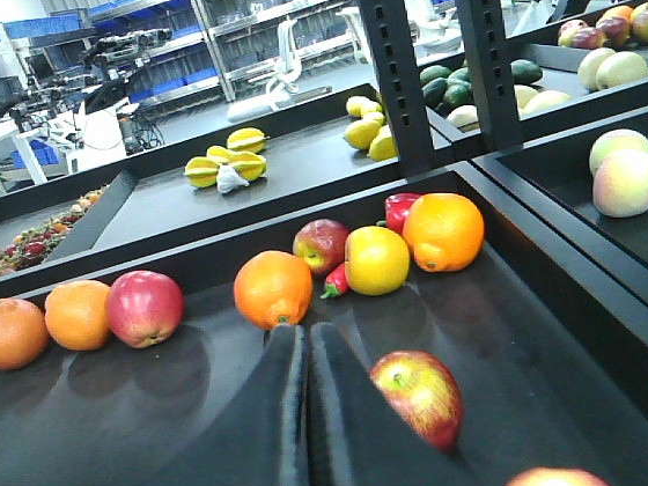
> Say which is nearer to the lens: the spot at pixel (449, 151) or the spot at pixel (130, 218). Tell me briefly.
The spot at pixel (449, 151).
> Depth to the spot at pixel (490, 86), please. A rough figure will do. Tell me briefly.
79 cm.
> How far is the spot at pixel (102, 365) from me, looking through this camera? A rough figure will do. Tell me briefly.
It's roughly 74 cm from the lens.
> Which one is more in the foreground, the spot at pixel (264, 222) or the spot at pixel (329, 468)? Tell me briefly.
Closer: the spot at pixel (329, 468)
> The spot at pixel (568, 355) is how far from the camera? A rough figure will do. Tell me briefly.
The camera is 51 cm from the spot at pixel (568, 355).
